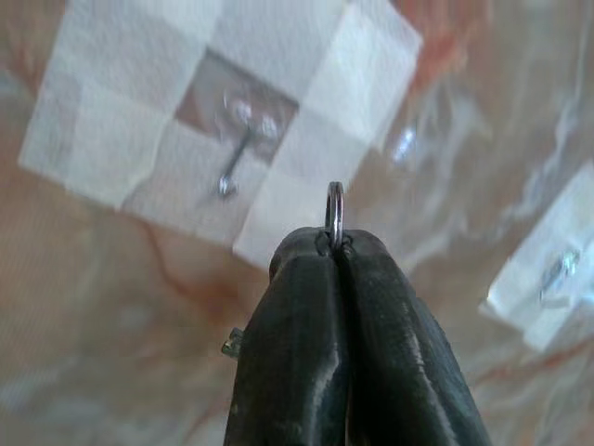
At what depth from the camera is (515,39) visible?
0.481ft

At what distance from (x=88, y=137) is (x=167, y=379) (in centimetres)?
9.8

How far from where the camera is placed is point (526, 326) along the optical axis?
0.233 metres

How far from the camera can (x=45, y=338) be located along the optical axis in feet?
0.418

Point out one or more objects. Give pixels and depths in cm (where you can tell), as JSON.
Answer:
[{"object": "small metal hook", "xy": [238, 156], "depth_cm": 12.6}, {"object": "thin metal key ring", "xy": [334, 205]}]

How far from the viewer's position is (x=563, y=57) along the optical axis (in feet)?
0.514

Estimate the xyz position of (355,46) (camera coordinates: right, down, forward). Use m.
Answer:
(0.021, -0.059, 0.127)

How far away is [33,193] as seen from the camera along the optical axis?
4.29 inches

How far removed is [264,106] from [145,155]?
0.041 m

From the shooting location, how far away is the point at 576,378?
30.4 cm

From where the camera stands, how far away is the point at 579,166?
0.624 feet

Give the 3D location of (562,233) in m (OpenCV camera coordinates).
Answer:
(0.150, 0.007, 0.207)

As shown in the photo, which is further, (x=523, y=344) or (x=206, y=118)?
(x=523, y=344)

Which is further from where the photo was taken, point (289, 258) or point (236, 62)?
point (236, 62)

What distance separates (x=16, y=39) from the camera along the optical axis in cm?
9.6

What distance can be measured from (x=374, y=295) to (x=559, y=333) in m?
0.264

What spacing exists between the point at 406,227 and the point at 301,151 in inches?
2.48

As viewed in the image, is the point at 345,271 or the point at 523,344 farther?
the point at 523,344
